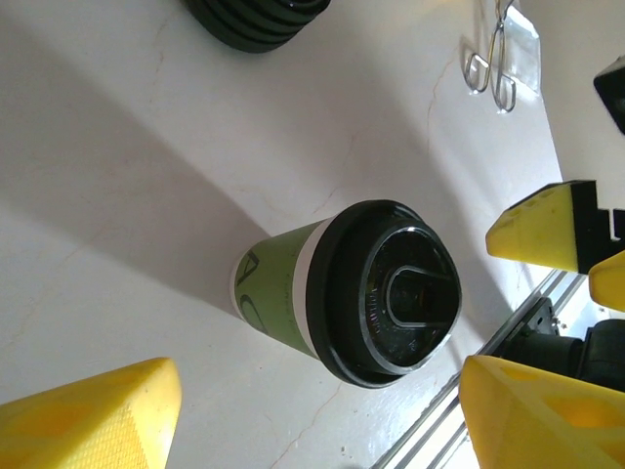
1. How far is the surface at (x=228, y=44) from me, looking through this camera? (in millimeters) No need to be exact.
258 mm
2. In this picture, how far from the camera is the coffee @ (x=337, y=294)? (in millimeters) No need to be exact.
160 mm
3. What's the length of the vector from the surface at (x=120, y=377) to the coffee @ (x=337, y=294)? (in millimeters) No need to be exact.
94 mm
4. Would the surface at (x=328, y=154) be more than 200 mm from the camera in this shot? Reply YES or NO.
YES
5. How far is the surface at (x=572, y=80) from where the picture was taken? (in millimeters) No need to be exact.
587 mm
